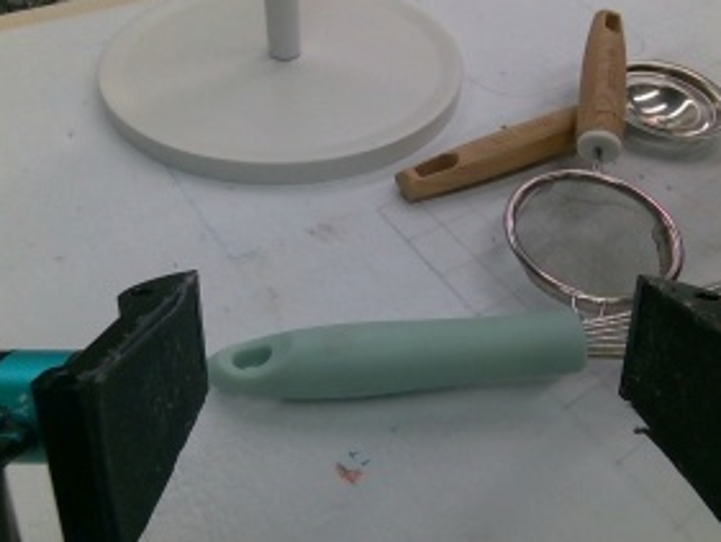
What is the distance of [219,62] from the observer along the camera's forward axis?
1.050ft

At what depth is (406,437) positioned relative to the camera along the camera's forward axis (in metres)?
0.188

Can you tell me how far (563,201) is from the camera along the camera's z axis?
0.270m

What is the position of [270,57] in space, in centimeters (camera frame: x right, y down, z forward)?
(-5.2, -12.4, 32.5)

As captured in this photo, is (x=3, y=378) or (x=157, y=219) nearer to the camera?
(x=3, y=378)

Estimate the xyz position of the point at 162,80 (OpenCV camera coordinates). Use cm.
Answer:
(-10.9, -10.4, 30.7)

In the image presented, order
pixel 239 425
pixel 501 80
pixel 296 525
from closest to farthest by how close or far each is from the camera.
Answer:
pixel 296 525 < pixel 239 425 < pixel 501 80

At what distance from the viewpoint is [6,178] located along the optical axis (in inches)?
10.47

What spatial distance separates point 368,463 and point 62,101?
0.263 meters

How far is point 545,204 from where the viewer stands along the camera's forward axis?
0.882ft

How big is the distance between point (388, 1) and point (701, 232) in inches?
9.78

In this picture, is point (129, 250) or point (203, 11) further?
point (203, 11)

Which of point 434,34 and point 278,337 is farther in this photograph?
point 434,34

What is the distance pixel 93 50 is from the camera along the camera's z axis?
1.135 ft

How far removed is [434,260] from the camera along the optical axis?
0.793ft

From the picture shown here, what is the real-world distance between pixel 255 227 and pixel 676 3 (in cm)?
38.4

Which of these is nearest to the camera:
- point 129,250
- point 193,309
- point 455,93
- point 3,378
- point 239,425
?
point 3,378

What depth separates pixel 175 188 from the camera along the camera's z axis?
0.870 ft

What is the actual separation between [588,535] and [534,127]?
0.188m

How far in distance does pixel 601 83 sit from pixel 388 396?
0.615 feet

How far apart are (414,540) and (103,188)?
20.7cm

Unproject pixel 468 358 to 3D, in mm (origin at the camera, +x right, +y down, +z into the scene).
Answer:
(35, 29, 183)

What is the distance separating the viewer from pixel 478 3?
41.1 centimetres
